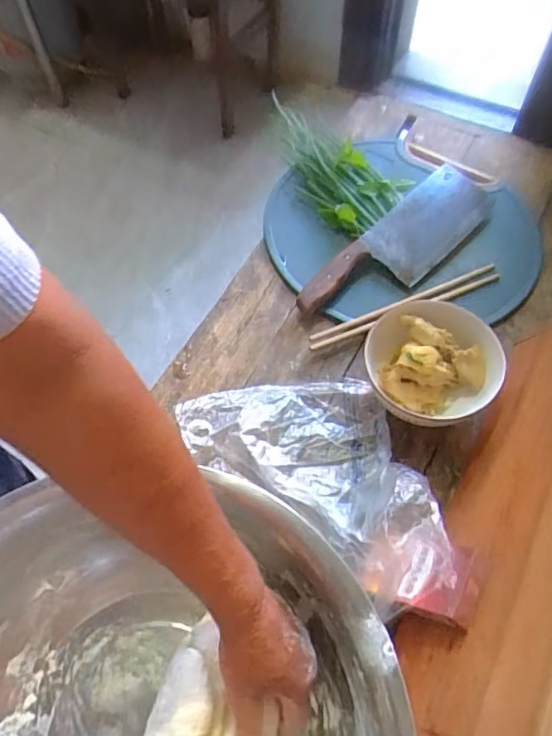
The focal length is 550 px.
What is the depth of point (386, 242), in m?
0.678
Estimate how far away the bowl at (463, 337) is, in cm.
58.0
